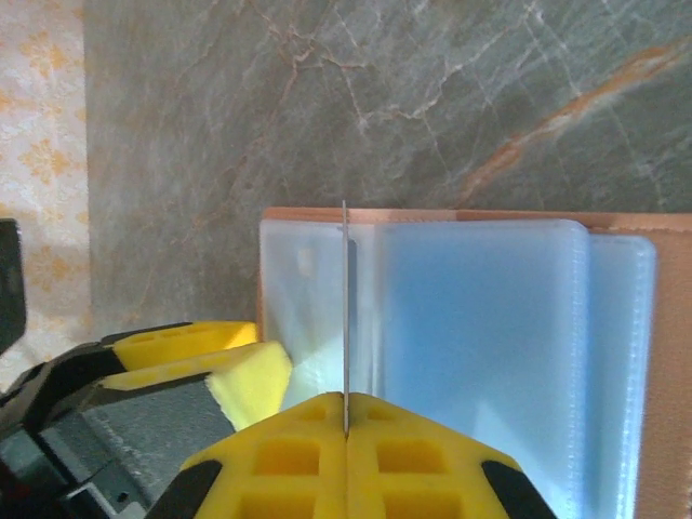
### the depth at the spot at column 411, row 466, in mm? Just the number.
73

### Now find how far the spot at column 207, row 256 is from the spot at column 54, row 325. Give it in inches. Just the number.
17.3

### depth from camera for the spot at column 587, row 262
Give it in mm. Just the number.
84

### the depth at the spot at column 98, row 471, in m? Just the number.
0.127

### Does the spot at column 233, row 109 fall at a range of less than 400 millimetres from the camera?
yes

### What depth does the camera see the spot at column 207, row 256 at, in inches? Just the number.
9.8

